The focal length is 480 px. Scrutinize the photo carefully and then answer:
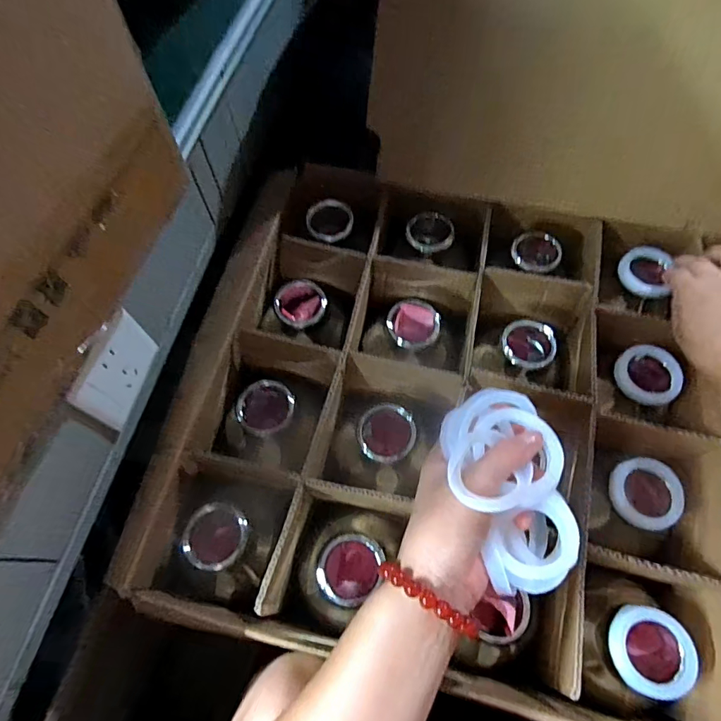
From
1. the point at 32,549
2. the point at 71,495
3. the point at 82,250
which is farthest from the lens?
the point at 71,495

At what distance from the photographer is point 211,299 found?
1.688ft

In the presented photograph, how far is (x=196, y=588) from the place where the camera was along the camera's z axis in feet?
1.351

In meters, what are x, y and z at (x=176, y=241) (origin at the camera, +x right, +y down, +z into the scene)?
(-0.176, -0.113, 0.454)

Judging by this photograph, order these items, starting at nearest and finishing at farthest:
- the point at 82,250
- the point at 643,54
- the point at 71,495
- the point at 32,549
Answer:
the point at 82,250
the point at 32,549
the point at 71,495
the point at 643,54

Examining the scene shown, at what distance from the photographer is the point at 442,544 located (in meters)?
0.274

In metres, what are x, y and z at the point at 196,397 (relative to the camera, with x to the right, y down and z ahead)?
(-0.147, 0.033, 0.426)

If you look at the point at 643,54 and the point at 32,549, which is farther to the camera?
the point at 643,54

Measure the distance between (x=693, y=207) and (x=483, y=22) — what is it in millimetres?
281

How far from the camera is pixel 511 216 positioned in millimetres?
537

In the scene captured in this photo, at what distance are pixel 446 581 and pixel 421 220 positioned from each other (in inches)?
14.57

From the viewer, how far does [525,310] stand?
0.502 m

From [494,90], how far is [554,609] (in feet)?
1.602

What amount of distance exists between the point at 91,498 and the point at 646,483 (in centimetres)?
46.6

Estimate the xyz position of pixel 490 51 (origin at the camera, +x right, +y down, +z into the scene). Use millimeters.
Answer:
(126, -300, 462)

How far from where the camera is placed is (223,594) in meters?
0.411

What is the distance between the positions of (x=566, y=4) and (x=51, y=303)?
493 mm

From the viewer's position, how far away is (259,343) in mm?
448

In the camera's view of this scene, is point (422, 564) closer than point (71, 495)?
Yes

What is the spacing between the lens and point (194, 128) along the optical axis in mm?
392

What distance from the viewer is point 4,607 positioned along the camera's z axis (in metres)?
0.324

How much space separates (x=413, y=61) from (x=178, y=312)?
1.109ft

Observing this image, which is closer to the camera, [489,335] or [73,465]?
[73,465]
